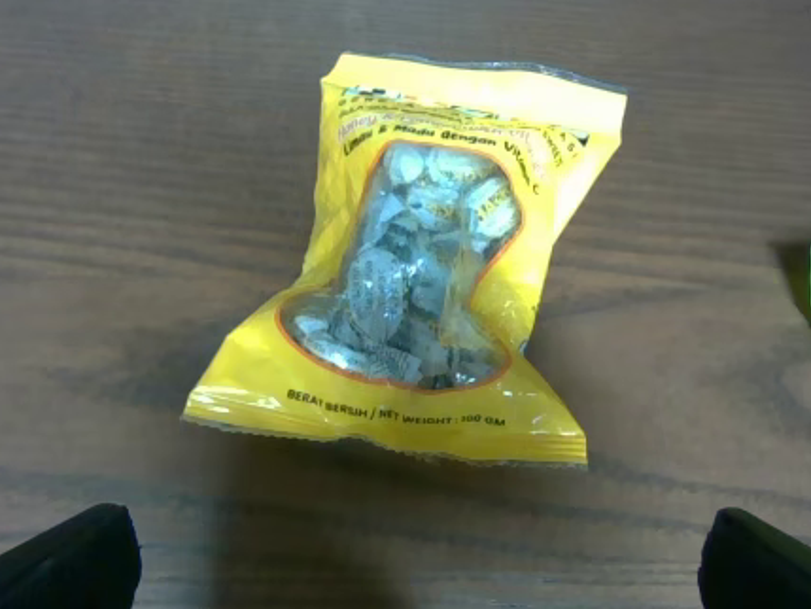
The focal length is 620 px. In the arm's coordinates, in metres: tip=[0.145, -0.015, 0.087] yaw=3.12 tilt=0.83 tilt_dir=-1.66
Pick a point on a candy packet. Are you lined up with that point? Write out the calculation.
Candy packet: at (467, 148)
Going straight down, the gripper lands at: (385, 550)
Gap right in the image ≈ 0.020 m
Gap up in the image ≈ 0.112 m
Image right, in the arm's axes = (cos(yaw), sin(yaw)) = (cos(3.12), sin(3.12)) = (-1.000, 0.022)
Image up, in the arm's axes = (-sin(yaw), cos(yaw)) = (-0.022, -1.000)
Move = gap right × image right + gap up × image up = 0.020 × (-1.000, 0.022) + 0.112 × (-0.022, -1.000) = (-0.022, -0.112) m
Target = tip + move = (0.145, -0.015) + (-0.022, -0.112) = (0.123, -0.127) m
Distance to move = √((-0.022)² + (-0.112)²) = 0.114 m
Lined up (within 0.02 m)? 0.114 ≥ 0.02, so no
